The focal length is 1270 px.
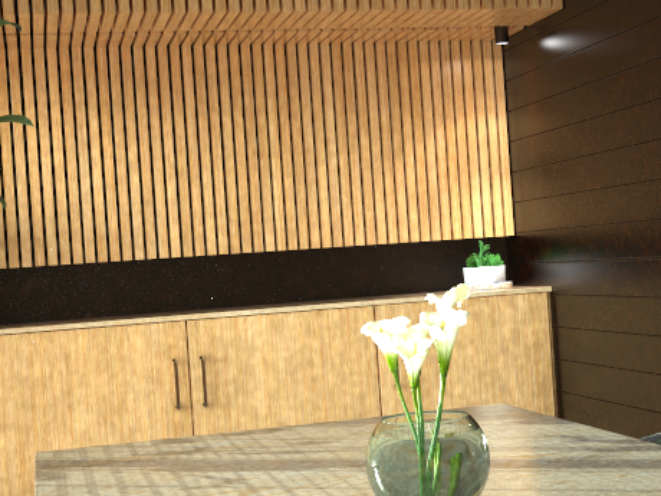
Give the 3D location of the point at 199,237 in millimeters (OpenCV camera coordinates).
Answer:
(-884, -68, 8697)

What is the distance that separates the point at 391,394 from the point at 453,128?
2032mm

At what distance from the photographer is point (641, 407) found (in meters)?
7.37

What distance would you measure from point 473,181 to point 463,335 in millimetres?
1266

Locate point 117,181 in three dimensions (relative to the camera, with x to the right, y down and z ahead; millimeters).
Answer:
(-1444, -449, 8785)

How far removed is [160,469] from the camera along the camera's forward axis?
4.07 meters

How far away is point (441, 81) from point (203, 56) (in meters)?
1.71

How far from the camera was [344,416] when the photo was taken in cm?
826

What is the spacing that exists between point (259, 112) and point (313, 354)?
175cm

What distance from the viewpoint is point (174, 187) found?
28.4 ft

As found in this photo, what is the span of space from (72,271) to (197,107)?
139cm

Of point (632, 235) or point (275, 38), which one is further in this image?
point (275, 38)

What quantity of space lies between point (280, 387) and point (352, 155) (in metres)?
1.78

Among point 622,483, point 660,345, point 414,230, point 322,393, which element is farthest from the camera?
point 414,230

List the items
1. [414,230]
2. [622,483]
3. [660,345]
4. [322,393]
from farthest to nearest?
[414,230] > [322,393] > [660,345] > [622,483]

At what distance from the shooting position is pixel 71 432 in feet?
25.9

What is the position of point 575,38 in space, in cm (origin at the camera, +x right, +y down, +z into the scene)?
(154, -132, 796)

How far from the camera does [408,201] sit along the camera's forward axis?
902 centimetres

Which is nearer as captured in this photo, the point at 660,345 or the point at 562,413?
the point at 660,345

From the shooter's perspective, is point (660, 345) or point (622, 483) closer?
point (622, 483)

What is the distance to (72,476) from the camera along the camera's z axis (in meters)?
4.07

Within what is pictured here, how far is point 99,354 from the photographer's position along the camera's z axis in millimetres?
7943

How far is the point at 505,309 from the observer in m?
8.53
